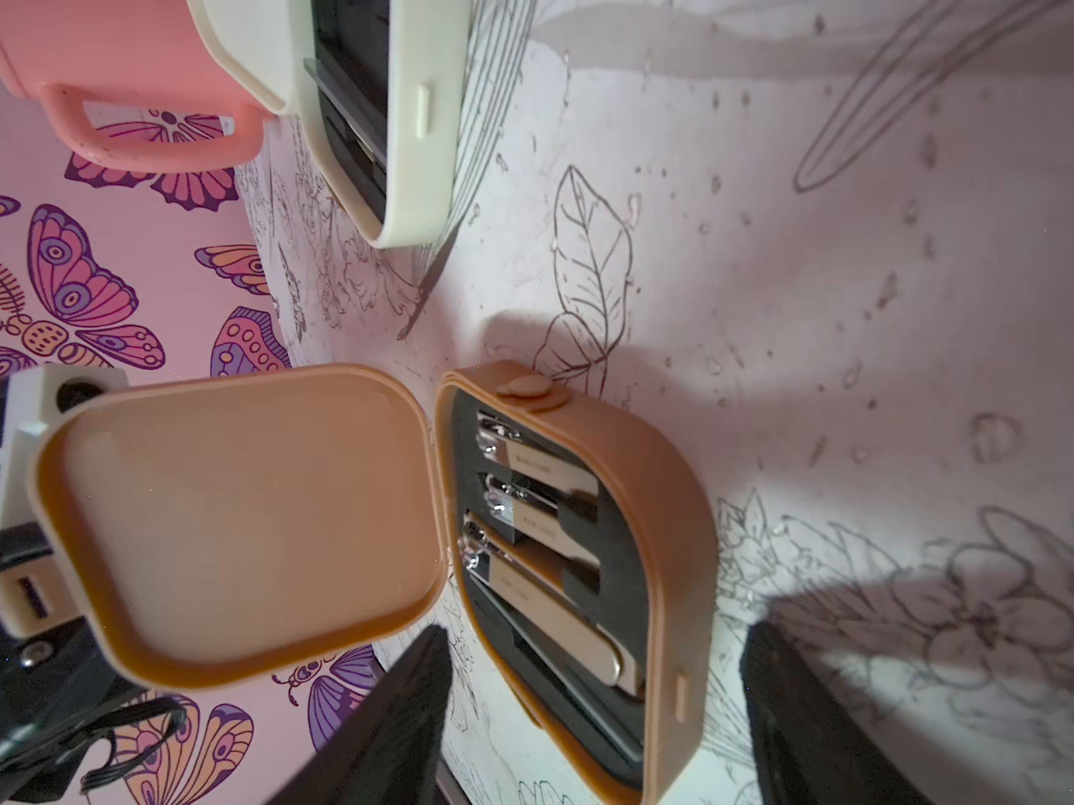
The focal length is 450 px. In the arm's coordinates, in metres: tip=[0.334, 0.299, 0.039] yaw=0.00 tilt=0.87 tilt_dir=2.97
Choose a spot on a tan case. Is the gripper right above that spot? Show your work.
Tan case: at (268, 546)
Where the gripper would land: (637, 622)
Gap right in the picture ≈ -0.125 m
Gap up in the picture ≈ -0.023 m, after correcting for the viewing angle (in raw pixels, the point is above the landing spot)
Picture right, in the arm's axes = (cos(yaw), sin(yaw)) = (cos(0.00), sin(0.00)) = (1.000, 0.000)
Picture up, in the arm's axes = (-sin(yaw), cos(yaw)) = (0.000, 1.000)
Move = gap right × picture right + gap up × picture up = -0.125 × (1.000, 0.000) + (-0.023) × (0.000, 1.000) = (-0.125, -0.023) m
Goal = tip + move = (0.334, 0.299) + (-0.125, -0.023) = (0.209, 0.276) m
Distance to move = √((-0.125)² + (-0.023)²) = 0.127 m
Lined up (within 0.02 m)? 0.127 ≥ 0.02, so no
